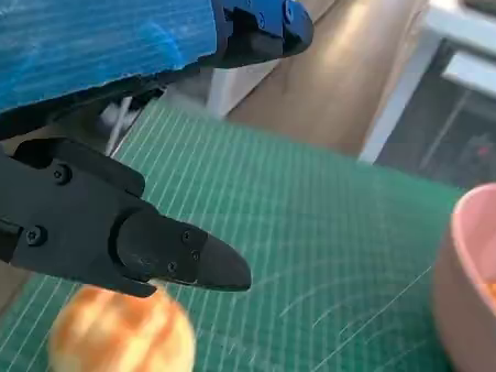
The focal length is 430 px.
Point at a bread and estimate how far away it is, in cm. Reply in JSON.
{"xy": [120, 348], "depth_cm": 21.1}
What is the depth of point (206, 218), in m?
0.356
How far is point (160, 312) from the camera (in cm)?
22.8
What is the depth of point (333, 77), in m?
2.000
